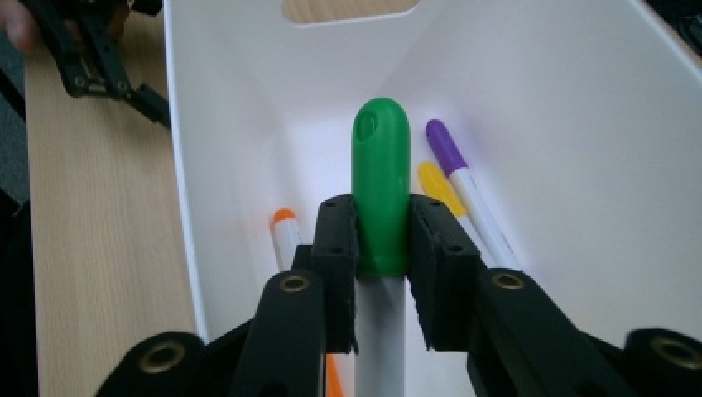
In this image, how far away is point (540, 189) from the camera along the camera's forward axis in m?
0.221

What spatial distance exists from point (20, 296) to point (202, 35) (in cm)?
25.5

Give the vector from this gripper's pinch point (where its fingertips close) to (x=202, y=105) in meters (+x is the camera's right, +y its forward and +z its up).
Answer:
(-0.067, 0.030, 0.044)

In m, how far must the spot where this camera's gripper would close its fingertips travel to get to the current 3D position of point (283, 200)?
0.147

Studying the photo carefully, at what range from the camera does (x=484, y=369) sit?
6.7cm

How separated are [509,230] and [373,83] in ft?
0.463

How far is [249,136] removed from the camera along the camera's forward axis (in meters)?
0.238

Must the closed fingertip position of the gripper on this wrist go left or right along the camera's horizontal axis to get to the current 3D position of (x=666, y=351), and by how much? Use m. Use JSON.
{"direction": "right", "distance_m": 0.039}

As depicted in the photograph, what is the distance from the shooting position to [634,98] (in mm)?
153

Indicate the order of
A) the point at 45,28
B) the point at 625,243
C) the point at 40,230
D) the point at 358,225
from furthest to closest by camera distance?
the point at 40,230 > the point at 45,28 > the point at 625,243 > the point at 358,225

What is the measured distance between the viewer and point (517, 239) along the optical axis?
0.243 metres

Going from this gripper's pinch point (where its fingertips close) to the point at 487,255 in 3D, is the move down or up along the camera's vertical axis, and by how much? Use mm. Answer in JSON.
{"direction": "down", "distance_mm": 30}

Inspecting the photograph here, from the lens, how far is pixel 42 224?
233mm

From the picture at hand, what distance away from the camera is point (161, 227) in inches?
9.43

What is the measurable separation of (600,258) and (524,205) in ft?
0.183

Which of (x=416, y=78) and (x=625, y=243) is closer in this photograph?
(x=625, y=243)

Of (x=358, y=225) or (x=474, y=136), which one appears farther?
(x=474, y=136)

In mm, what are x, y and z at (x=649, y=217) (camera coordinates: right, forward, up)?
(135, 161, -9)

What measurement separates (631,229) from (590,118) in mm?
57

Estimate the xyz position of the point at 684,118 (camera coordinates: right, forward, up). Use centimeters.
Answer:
(12.8, 13.7, 3.1)

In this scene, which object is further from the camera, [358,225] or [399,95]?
[399,95]

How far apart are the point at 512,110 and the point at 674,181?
0.099m

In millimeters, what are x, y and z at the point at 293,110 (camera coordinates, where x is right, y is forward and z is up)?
(-41, 259, 64)

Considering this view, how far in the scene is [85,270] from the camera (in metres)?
0.224

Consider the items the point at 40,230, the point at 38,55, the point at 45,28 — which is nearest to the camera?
the point at 45,28

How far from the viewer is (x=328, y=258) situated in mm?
72

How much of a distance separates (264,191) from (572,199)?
7.38 inches
